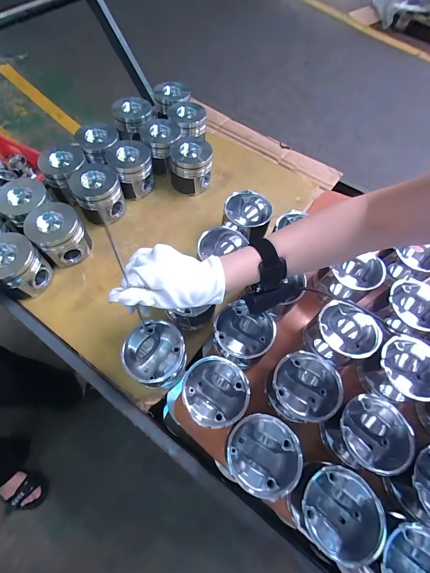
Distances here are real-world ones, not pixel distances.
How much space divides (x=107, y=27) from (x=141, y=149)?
17.50 inches

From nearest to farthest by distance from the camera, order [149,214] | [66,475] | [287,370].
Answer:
[287,370]
[149,214]
[66,475]

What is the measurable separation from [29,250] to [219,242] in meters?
0.345

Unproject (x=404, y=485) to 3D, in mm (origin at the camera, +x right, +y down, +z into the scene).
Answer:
(240, 253, 371)

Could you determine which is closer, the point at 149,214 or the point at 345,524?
the point at 345,524

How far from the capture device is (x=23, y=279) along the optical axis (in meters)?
0.493

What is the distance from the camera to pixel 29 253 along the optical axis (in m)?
0.492

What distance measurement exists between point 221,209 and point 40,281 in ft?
1.343

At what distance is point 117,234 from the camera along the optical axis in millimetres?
588

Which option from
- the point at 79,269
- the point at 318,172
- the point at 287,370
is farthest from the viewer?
the point at 318,172

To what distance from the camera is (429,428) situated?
18.56 inches

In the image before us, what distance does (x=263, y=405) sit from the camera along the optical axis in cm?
47.7

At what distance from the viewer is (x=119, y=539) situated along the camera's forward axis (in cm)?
87.1

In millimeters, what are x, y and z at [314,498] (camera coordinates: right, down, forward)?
(135, 290, 394)

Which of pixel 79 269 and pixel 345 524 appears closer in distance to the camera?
pixel 345 524

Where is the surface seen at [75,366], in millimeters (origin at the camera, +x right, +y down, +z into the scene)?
(-238, 135, 467)

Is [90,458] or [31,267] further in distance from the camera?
[90,458]

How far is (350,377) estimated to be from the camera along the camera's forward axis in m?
0.493

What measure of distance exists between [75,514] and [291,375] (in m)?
0.936

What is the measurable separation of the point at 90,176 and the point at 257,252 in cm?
39.8

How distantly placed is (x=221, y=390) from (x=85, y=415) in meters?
0.790

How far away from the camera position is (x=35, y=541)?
0.864 metres

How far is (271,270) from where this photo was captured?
36.9cm
